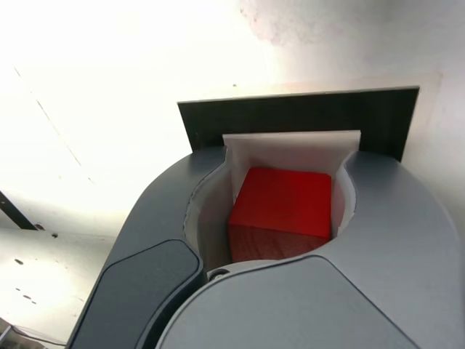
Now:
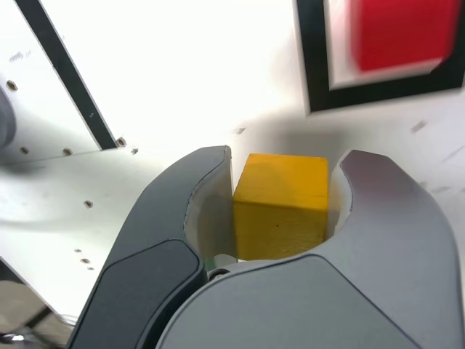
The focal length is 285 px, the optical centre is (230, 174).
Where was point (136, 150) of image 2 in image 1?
[55, 234]
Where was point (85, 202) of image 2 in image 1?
[15, 260]
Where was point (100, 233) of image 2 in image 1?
[36, 282]
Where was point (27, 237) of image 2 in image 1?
out of view
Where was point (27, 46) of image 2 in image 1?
out of view
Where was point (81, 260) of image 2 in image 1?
[23, 296]
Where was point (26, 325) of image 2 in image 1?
out of view
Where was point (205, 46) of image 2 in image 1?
[108, 175]
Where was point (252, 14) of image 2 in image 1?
[151, 160]
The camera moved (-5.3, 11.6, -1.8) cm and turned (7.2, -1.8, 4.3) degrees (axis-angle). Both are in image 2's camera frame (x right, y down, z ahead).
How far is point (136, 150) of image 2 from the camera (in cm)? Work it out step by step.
Match in image 1: (55, 234)
Lens distortion: small
With the camera's turn undone = (55, 234) rotated by (-7.2, 1.8, -4.3) degrees = (67, 284)
Disparity in y = 284 - 150 = 134 px
Pixels from centre = 284 - 174 = 110 px
Depth = (focal length × move down - pixels from centre × move ahead) / disparity = (285 × 11.6 - 110 × (-1.8)) / 134 = (3306 - (-198)) / 134 = 3504 / 134 = 26.1 cm
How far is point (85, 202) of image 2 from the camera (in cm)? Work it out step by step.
Match in image 1: (15, 260)
Lens distortion: small
With the camera's turn undone = (15, 260) rotated by (-7.2, 1.8, -4.3) degrees = (27, 315)
Disparity in y = 315 - 202 = 113 px
Pixels from centre = 315 - 174 = 141 px
Depth = (focal length × move down - pixels from centre × move ahead) / disparity = (285 × 11.6 - 141 × (-1.8)) / 113 = (3306 - (-253.8)) / 113 = 3559.8 / 113 = 31.5 cm
